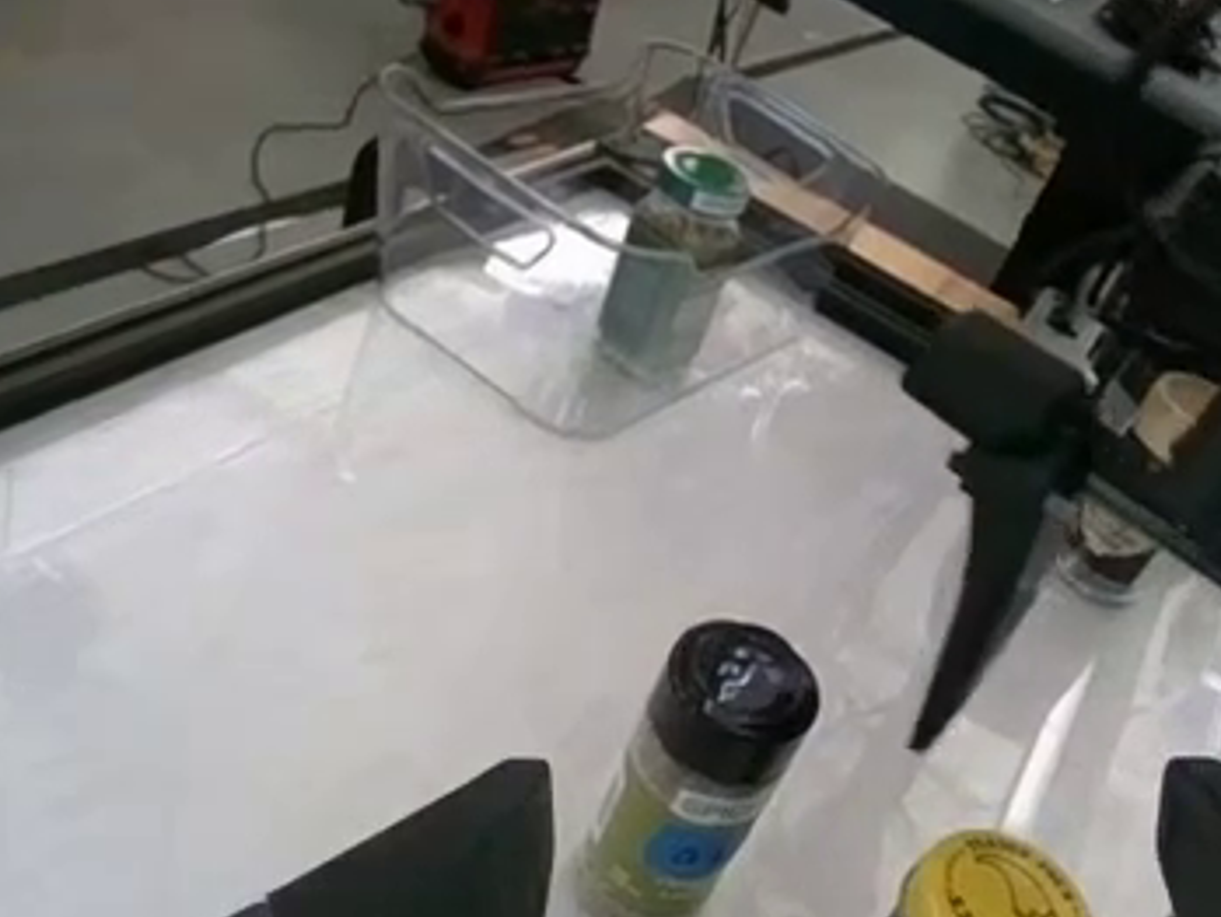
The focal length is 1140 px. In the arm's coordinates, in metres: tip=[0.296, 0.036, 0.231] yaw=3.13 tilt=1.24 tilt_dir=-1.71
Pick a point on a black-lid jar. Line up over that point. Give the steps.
Black-lid jar: pixel (708, 771)
Spot straight below the gripper: below the picture
Offset right in the picture ≈ 0.031 m
Offset up in the picture ≈ 0.134 m
Picture right, in the arm's axes = (cos(yaw), sin(yaw)) = (cos(3.13), sin(3.13)) = (-1.000, 0.012)
Picture up, in the arm's axes = (-sin(yaw), cos(yaw)) = (-0.012, -1.000)
Move = offset right · picture right + offset up · picture up = 0.031 · (-1.000, 0.012) + 0.134 · (-0.012, -1.000) = (-0.033, -0.134) m
Goal = tip + move = (0.296, 0.036) + (-0.033, -0.134) = (0.263, -0.098) m
Length of the move = √((-0.033)² + (-0.134)²) = 0.138 m
Lined up before moving (within 0.02 m)? 0.138 ≥ 0.02, so no
